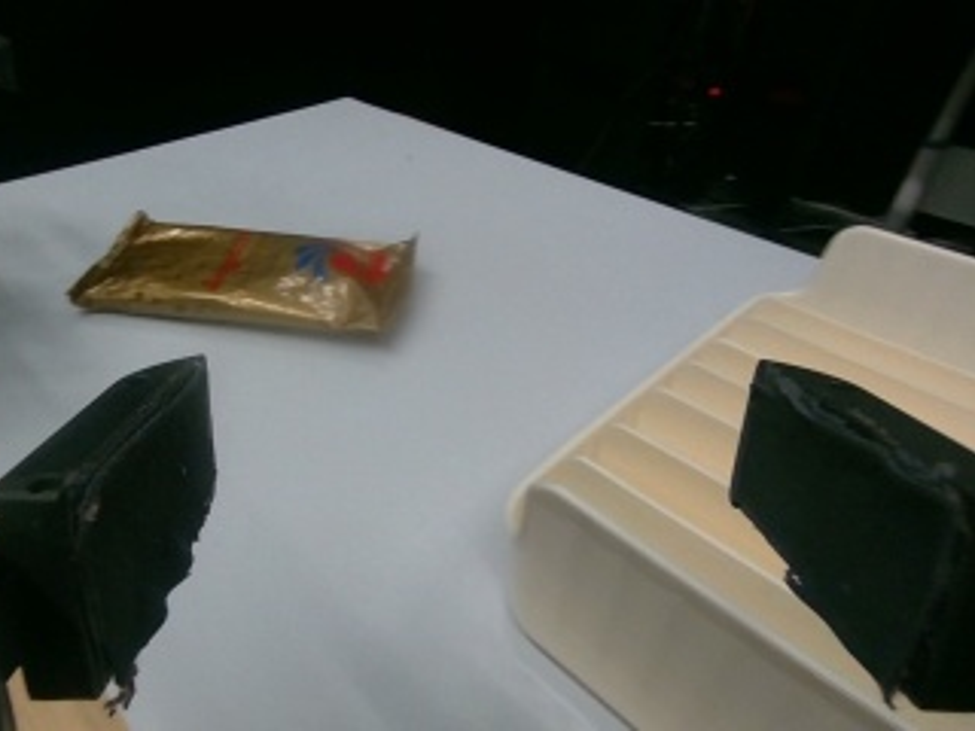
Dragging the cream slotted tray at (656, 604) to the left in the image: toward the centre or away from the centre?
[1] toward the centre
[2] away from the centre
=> 1
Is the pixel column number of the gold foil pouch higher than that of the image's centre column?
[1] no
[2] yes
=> 1
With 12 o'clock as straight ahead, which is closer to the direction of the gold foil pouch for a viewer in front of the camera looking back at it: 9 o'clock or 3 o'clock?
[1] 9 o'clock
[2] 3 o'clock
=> 2
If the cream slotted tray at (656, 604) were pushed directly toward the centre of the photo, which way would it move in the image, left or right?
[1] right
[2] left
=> 2
